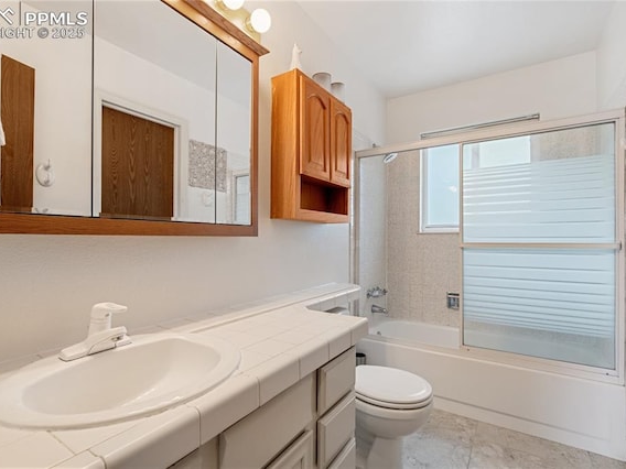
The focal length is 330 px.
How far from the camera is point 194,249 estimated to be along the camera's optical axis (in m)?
1.31

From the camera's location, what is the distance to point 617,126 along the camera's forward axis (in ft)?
6.10

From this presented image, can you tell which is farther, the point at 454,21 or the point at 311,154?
the point at 454,21

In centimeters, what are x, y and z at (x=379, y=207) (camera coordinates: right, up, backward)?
(61, 25, -304)

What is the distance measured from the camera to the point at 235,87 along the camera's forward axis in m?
1.42

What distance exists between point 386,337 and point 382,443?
1.01 meters

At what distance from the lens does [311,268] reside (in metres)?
2.08

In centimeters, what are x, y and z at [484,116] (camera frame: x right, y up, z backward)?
(148, 103, -289)

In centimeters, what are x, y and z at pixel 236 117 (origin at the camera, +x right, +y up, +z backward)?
(-34, 52, -143)

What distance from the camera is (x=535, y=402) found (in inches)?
77.7

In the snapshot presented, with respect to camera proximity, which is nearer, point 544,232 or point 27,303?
point 27,303

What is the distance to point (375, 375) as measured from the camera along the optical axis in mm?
1724

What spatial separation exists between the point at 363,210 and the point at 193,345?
81.8 inches

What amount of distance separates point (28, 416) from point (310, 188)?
1645 mm

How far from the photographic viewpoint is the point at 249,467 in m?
0.74

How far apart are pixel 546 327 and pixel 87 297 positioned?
2400 millimetres

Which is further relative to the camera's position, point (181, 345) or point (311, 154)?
point (311, 154)

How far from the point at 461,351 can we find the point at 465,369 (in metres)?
0.11

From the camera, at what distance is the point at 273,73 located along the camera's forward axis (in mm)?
1755

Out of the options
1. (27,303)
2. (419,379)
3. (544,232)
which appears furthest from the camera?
(544,232)

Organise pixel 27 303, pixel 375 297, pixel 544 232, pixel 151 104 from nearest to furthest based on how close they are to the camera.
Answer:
pixel 27 303, pixel 151 104, pixel 544 232, pixel 375 297

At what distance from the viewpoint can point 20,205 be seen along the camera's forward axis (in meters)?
0.78

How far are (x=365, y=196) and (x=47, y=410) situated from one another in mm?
2490
